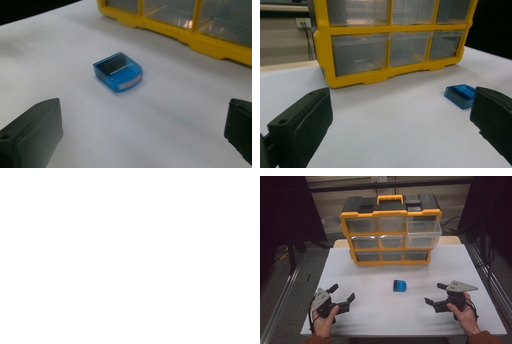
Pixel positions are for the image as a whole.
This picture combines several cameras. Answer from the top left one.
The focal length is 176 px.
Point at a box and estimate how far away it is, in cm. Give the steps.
Position in the image: (118, 71)
Edges: (102, 81), (137, 63)
Apparent size = √((137 - 102)² + (81 - 63)²) = 39 px
Actual size ≈ 5.5 cm
Distance from the camera = focal length × actual size / apparent size = 176 × 5.5 / 39 = 24.8 cm
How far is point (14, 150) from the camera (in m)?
0.057
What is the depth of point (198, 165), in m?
0.156
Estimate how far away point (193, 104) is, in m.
0.208
